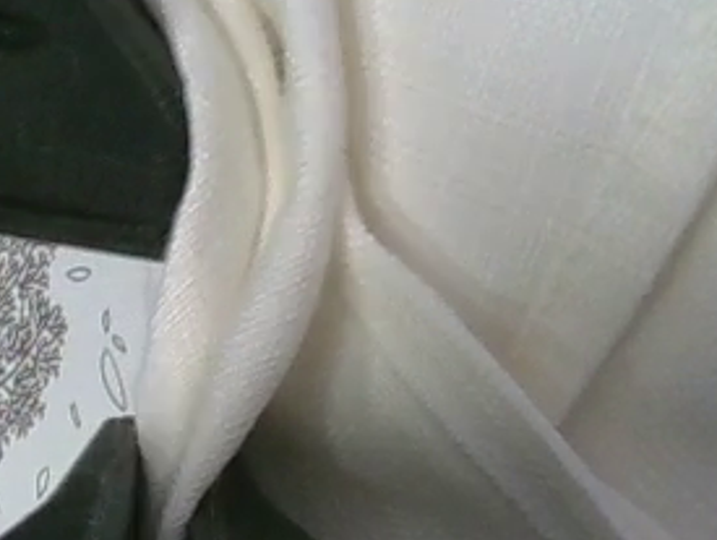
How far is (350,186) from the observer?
0.120m

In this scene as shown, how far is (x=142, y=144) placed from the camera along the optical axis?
0.119 meters

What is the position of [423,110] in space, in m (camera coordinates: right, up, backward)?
(0.007, 0.017, -0.117)

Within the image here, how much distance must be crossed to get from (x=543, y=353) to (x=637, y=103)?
1.02 inches

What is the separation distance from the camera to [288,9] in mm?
117

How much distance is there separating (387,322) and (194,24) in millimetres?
40

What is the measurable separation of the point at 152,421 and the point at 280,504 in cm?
1.7

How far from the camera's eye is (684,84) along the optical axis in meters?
0.097

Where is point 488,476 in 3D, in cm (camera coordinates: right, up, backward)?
(1.3, -2.2, -11.0)

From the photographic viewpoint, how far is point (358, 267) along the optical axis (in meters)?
0.116

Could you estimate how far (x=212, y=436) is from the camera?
0.354 ft

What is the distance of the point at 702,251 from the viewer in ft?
0.324

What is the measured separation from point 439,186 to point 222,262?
0.083ft

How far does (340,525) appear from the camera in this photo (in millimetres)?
123

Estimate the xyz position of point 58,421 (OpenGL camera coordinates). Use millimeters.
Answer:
(-55, -28, -183)

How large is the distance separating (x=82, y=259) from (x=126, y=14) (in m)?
0.070

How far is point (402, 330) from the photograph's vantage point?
11.3 centimetres
